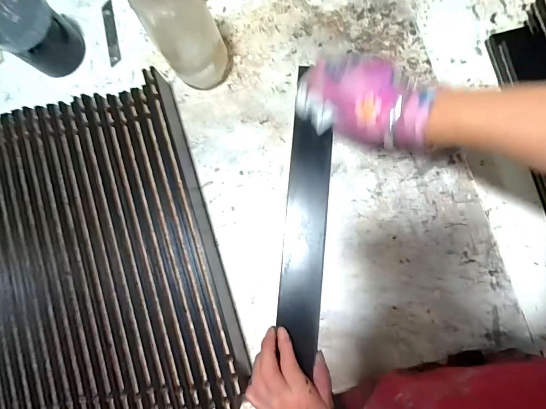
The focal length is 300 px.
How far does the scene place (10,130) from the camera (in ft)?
1.259

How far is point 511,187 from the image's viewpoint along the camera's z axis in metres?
0.382

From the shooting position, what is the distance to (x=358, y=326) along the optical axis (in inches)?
14.40

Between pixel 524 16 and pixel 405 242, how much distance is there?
363 mm

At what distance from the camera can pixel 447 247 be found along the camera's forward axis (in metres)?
0.364

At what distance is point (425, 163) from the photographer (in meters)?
0.380

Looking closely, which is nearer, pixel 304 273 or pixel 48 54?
pixel 304 273

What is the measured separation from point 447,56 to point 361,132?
0.221m

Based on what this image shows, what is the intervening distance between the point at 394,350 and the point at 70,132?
18.78 inches

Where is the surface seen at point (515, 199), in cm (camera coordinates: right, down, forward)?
(31.2, -0.7, 38.0)

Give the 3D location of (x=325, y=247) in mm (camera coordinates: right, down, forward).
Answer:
(67, 55, 377)

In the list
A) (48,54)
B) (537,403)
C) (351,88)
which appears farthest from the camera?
(48,54)

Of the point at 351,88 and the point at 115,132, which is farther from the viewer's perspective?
the point at 115,132

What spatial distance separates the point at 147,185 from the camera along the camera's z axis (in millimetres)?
362

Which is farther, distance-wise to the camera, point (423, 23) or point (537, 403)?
point (423, 23)

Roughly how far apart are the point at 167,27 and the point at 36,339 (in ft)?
1.243

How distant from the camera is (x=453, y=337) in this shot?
1.146ft

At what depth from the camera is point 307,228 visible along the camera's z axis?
372 millimetres

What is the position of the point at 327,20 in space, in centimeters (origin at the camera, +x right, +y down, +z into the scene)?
(7.7, -25.6, 41.7)

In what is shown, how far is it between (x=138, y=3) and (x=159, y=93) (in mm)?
102

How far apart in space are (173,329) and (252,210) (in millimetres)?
167

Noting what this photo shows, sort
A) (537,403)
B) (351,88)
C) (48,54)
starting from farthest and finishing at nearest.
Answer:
(48,54) > (351,88) > (537,403)

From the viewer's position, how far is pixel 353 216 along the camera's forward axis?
0.380 meters
